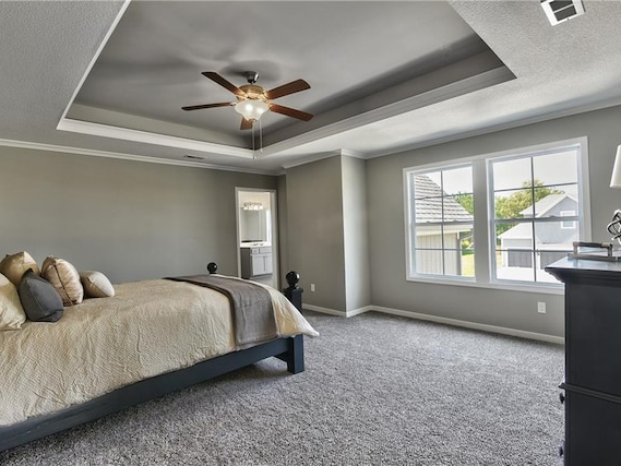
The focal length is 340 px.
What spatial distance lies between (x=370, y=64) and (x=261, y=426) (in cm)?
303

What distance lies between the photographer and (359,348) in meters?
3.53

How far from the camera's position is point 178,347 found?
2340 millimetres

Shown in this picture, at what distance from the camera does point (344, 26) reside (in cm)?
246

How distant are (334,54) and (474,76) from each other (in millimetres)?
1199

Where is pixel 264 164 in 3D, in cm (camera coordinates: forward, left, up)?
(555, 76, 113)

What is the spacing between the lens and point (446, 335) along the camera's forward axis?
391 centimetres

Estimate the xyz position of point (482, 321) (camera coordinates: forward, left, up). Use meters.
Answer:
(4.12, -2.08, -1.07)

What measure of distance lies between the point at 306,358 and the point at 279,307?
28.8 inches

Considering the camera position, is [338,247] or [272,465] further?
[338,247]

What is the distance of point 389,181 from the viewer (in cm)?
497

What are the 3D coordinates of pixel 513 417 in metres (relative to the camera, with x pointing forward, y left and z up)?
(2.24, -1.32, -1.21)

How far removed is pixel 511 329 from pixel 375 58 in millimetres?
3263

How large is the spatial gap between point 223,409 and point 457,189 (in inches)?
147

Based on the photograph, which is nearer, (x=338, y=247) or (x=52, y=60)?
(x=52, y=60)

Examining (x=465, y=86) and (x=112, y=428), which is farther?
(x=465, y=86)

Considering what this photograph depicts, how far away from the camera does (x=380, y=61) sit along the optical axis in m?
3.01

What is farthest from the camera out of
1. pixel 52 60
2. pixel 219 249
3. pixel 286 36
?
pixel 219 249

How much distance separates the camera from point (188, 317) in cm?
242

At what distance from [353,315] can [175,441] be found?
319cm

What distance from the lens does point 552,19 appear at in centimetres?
186

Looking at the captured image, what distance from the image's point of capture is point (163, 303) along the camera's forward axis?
239 centimetres

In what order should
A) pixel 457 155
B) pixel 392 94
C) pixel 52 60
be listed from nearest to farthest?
1. pixel 52 60
2. pixel 392 94
3. pixel 457 155
